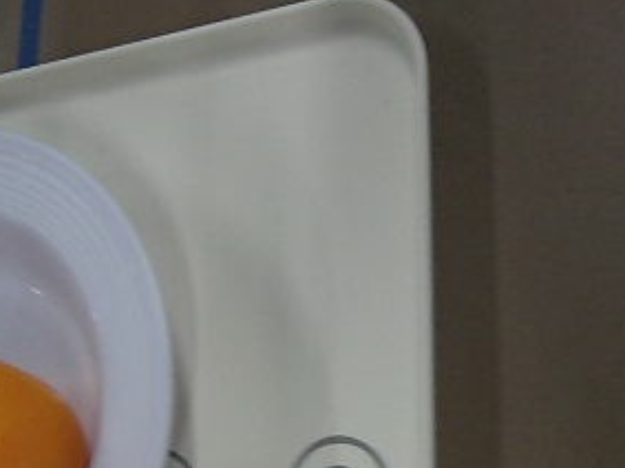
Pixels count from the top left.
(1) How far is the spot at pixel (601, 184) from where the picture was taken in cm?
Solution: 32.1 cm
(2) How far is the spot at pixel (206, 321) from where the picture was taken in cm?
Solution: 36.7 cm
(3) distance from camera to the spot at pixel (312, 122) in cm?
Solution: 37.0 cm
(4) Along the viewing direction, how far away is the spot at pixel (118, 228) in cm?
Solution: 36.5 cm
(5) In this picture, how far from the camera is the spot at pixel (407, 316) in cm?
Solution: 33.5 cm
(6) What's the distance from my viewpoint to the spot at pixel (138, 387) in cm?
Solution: 34.0 cm
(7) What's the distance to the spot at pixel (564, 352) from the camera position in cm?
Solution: 31.4 cm
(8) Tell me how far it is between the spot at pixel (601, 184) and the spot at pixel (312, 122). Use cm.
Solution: 10.7 cm
